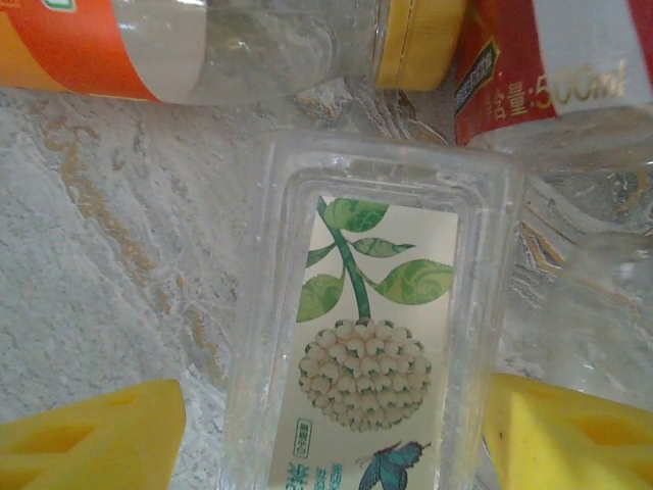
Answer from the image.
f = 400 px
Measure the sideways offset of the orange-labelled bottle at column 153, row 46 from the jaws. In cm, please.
That's 4 centimetres left.
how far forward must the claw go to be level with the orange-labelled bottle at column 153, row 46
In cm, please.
About 3 centimetres.
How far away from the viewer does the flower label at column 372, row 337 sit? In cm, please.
About 7 centimetres.
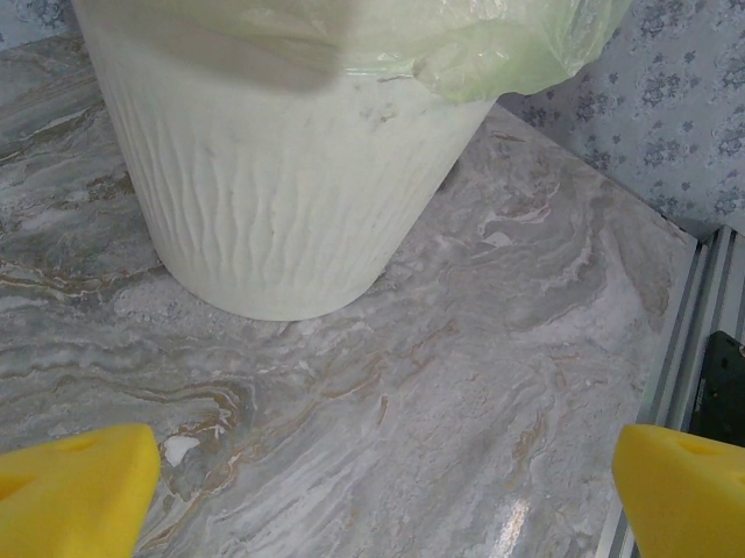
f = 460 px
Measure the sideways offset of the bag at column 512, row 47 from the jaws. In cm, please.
That's 5 centimetres right.
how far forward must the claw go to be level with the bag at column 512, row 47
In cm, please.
About 12 centimetres.
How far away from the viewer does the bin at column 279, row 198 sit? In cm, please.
About 24 centimetres.
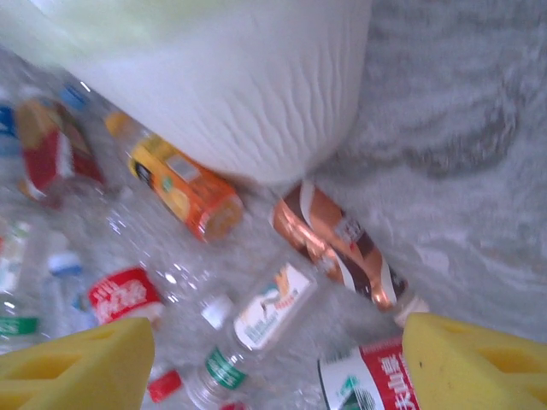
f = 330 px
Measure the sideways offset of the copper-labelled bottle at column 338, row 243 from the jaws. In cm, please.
That's 5 centimetres right.
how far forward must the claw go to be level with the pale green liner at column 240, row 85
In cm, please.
About 13 centimetres.
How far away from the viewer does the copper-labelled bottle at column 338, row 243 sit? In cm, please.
About 29 centimetres.
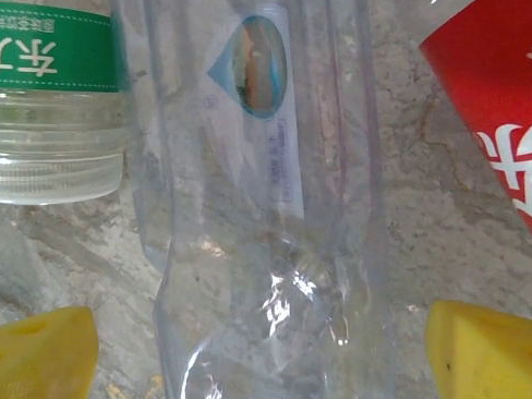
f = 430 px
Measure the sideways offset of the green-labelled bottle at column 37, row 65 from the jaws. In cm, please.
That's 5 centimetres left.
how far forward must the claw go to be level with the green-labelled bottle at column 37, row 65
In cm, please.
About 3 centimetres.
